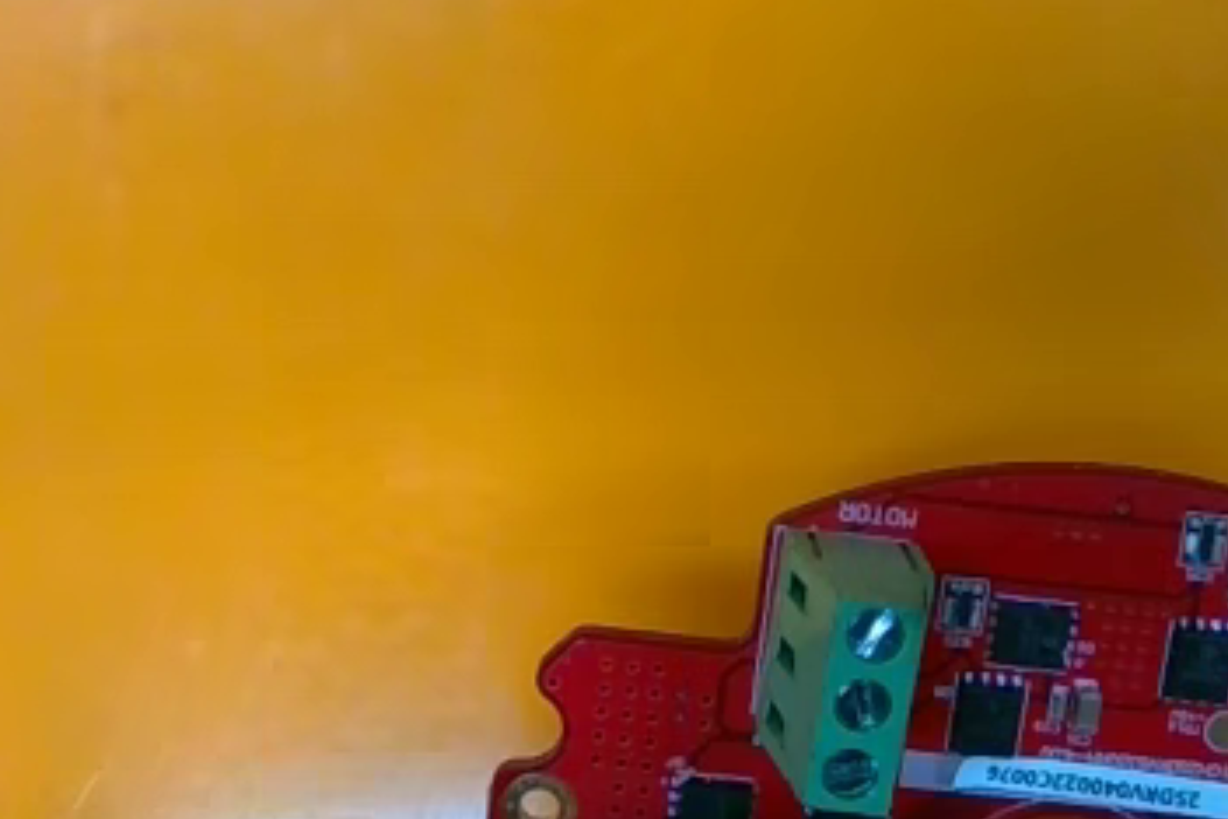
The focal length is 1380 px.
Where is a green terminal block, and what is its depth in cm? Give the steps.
Location: (844, 638)
Opposite edges: (815, 811), (861, 538)
Span in the image = √((861 − 815)² + (811 − 538)²) = 277 px
Actual span ≈ 2.1 cm
Depth = focal length × actual span ÷ span in the image = 1380 × 2.1 ÷ 277 = 10.5 cm
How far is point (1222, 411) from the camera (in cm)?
12.4
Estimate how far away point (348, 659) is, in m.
0.132
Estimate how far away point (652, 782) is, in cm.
11.4
